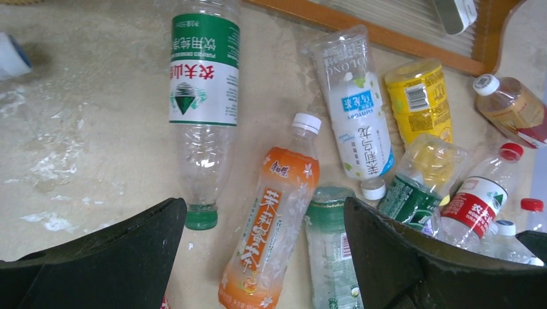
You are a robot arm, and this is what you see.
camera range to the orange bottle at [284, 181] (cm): 27.7
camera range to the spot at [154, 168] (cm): 28.1
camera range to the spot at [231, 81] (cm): 24.7
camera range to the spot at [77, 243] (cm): 8.3
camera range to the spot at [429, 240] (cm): 8.8
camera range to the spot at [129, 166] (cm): 27.1
